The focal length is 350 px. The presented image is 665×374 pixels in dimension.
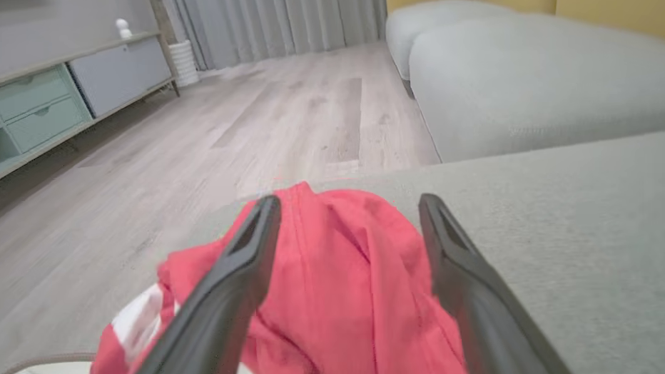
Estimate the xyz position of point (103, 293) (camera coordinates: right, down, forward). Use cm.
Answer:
(-61.2, 28.5, 94.8)

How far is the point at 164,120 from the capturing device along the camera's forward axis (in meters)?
2.273

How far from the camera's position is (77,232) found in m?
1.235

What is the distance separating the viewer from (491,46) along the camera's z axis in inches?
36.15

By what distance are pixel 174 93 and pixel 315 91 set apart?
1.399 metres

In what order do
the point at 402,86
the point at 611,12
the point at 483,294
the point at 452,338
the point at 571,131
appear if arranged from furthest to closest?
1. the point at 402,86
2. the point at 611,12
3. the point at 571,131
4. the point at 452,338
5. the point at 483,294

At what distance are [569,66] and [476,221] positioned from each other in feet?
1.888

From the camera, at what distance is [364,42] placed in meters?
3.414

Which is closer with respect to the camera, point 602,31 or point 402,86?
point 602,31

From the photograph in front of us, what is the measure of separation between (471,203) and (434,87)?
72.4cm

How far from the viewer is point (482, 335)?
0.212 feet

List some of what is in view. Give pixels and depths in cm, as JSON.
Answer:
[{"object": "garment", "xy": [348, 305], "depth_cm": 17.0}]

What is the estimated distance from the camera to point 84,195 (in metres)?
1.494

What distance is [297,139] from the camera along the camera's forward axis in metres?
1.570

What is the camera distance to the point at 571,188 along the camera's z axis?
1.066ft

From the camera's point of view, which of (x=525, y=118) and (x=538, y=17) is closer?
(x=525, y=118)

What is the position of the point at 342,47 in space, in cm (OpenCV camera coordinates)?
(9.8, -139.6, 344.4)

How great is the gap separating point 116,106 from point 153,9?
119.6cm
